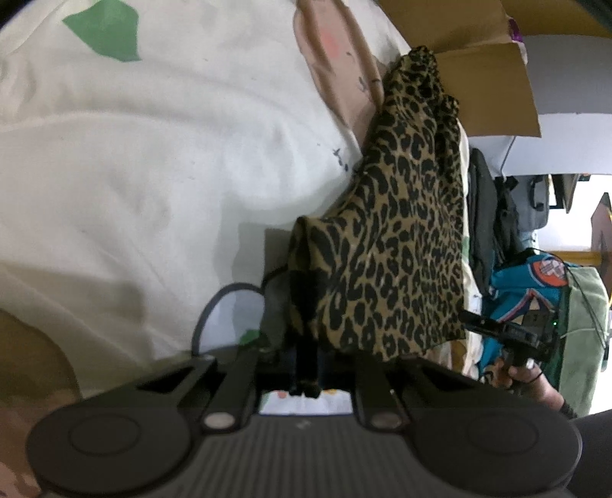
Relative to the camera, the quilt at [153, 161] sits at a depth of 0.10m.
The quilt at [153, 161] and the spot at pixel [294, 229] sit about 0.07m from each other.
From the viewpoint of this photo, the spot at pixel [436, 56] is 0.37m away.
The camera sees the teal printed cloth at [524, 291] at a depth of 0.59m.
